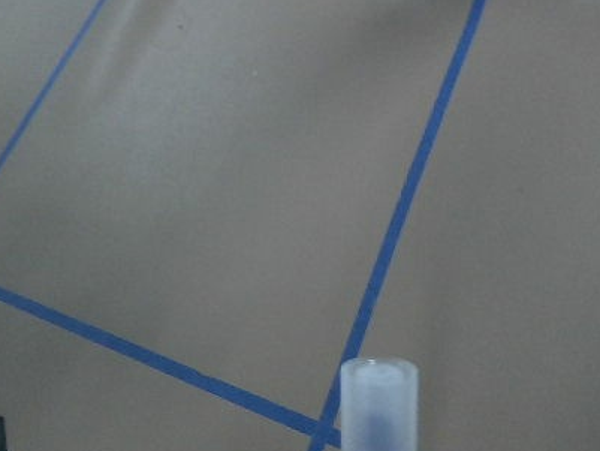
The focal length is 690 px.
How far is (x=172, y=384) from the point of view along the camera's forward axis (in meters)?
0.527

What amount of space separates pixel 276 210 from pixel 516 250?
7.85 inches

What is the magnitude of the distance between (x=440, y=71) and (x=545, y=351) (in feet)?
0.836

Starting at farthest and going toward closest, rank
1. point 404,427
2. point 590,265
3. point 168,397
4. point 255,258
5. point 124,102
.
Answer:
point 124,102, point 255,258, point 168,397, point 590,265, point 404,427

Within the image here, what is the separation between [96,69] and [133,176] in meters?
0.165

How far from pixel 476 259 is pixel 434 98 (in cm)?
15.4

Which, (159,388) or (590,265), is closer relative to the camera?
(590,265)

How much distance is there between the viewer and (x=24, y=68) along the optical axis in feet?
2.669

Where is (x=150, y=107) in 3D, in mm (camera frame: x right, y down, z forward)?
(-153, -121, 705)

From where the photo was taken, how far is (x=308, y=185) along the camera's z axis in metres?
0.574

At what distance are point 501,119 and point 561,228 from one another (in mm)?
107

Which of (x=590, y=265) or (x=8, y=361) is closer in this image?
(x=590, y=265)

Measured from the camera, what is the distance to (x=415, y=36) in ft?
1.986

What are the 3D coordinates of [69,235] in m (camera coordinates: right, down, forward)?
(-0.215, 0.009, 0.654)

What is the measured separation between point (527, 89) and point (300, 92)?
8.08 inches

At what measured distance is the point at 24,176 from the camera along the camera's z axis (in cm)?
72.4

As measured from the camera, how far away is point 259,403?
490 millimetres

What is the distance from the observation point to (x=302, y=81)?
2.090 feet

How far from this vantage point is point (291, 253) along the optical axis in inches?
21.47

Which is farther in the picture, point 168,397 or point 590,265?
point 168,397

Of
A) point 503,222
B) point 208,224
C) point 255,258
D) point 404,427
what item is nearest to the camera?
point 404,427

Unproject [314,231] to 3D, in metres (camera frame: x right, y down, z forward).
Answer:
(0.012, 0.005, 0.547)

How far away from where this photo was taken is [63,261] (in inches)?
25.19
